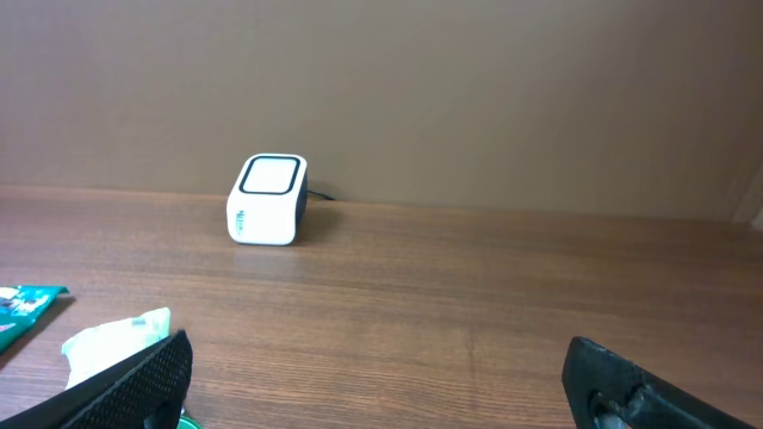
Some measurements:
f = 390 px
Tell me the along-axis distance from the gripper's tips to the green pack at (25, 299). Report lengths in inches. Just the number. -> 8.9
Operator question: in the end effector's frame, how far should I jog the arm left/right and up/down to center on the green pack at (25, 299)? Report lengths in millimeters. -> left 341 and down 158
